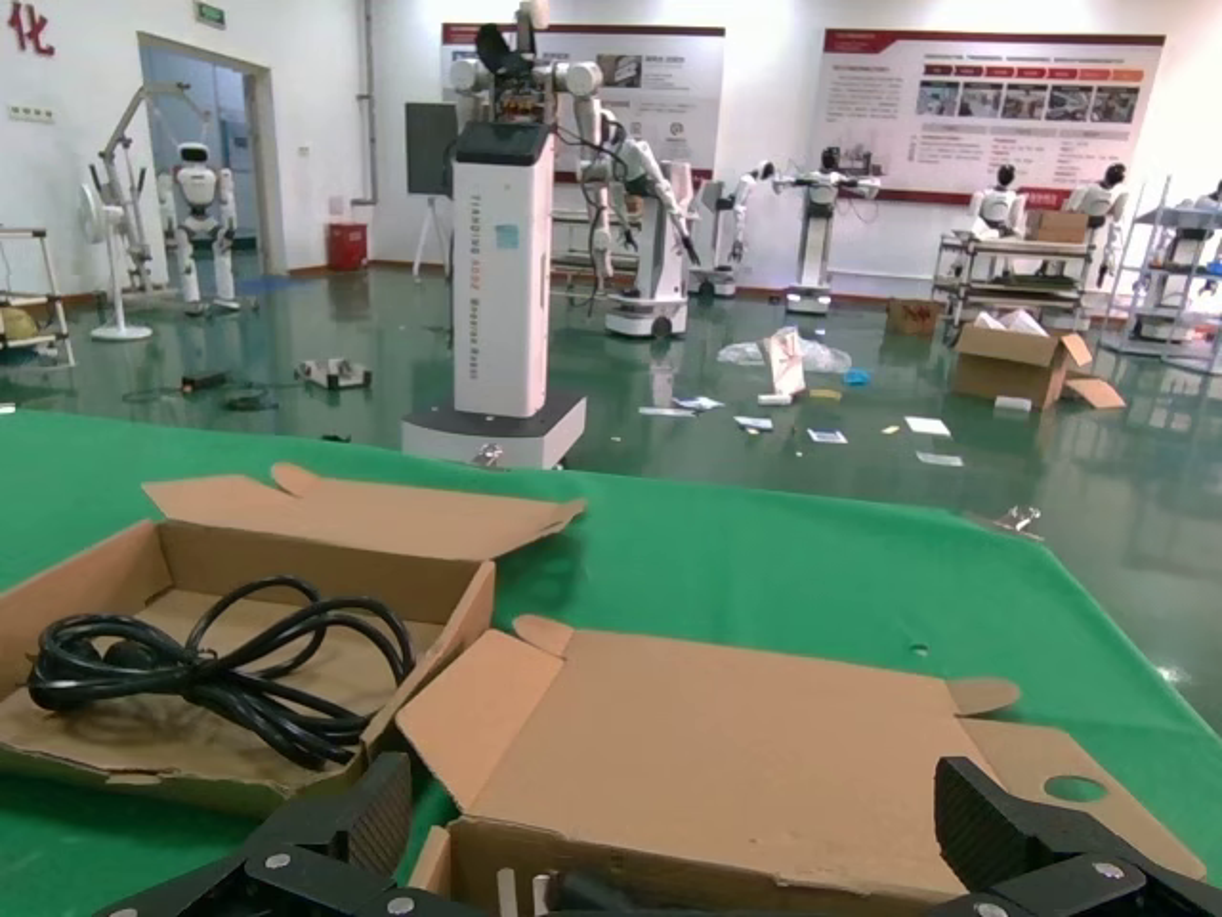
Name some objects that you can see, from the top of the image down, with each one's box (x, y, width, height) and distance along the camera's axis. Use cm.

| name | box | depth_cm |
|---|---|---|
| white mobile robot | [403, 2, 198, 466] | 267.5 |
| wall poster board | [441, 23, 285, 155] | 659.6 |
| wall poster board | [815, 29, 350, 179] | 636.5 |
| white humanoid robot | [575, 97, 124, 241] | 537.4 |
| white humanoid robot | [158, 143, 83, 170] | 517.1 |
| white humanoid robot | [773, 147, 107, 168] | 658.0 |
| white humanoid robot | [691, 160, 84, 138] | 694.2 |
| white humanoid robot | [1064, 162, 64, 126] | 553.3 |
| white humanoid robot | [955, 164, 72, 115] | 577.1 |
| white standing fan | [78, 183, 75, 159] | 482.4 |
| brown cardboard box | [1025, 210, 63, 35] | 567.8 |
| red box | [327, 222, 42, 49] | 680.8 |
| brown cardboard box | [886, 300, 55, 36] | 634.1 |
| brown cardboard box | [953, 325, 172, 84] | 455.5 |
| clear plastic bag | [718, 338, 134, 36] | 498.4 |
| brown cardboard box | [0, 466, 582, 350] | 49.6 |
| coiled black cable | [27, 575, 389, 195] | 37.8 |
| brown cardboard box | [397, 617, 806, 300] | 34.3 |

